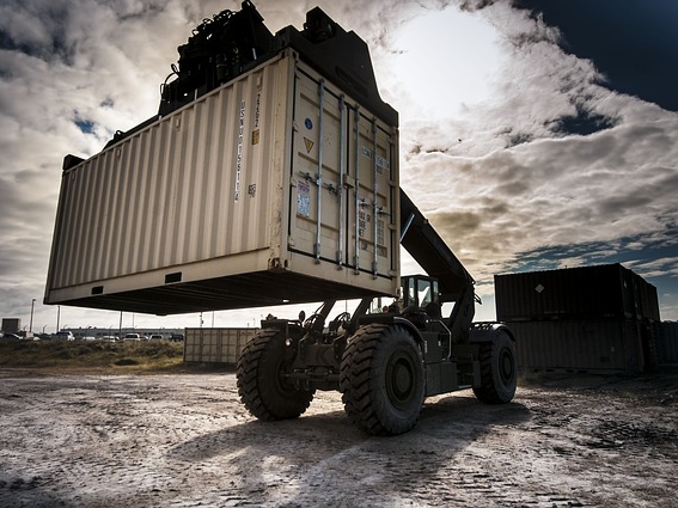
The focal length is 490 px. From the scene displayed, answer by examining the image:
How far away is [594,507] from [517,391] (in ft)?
34.2

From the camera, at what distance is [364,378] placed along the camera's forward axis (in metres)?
6.24

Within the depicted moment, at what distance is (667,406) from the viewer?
9.93 meters

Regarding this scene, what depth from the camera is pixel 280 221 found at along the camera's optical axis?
528 centimetres

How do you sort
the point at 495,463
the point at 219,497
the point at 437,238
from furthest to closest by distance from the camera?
the point at 437,238 → the point at 495,463 → the point at 219,497

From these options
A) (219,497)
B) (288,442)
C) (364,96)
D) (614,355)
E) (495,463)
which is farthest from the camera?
(614,355)

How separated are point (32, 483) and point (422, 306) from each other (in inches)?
262

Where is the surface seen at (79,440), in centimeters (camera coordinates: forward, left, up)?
(610, 329, -236)

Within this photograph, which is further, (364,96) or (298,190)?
(364,96)

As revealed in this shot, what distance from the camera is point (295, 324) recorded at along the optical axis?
8.26m

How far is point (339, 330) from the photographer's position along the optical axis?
7903 mm

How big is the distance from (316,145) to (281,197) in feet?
3.56

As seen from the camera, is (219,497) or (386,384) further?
(386,384)

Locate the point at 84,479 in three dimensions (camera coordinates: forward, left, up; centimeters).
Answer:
(432, 229, -203)

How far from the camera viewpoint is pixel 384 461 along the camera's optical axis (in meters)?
5.10

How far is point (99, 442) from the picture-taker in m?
5.94

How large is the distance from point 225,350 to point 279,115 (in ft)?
77.9

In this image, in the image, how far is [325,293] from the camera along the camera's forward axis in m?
7.17

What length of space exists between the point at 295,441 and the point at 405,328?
2.48 meters

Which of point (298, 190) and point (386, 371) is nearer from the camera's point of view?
point (298, 190)

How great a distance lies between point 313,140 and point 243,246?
159 centimetres

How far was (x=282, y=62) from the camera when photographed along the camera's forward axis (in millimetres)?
5661

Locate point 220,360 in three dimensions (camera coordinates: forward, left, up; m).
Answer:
(27.62, 6.73, -6.04)
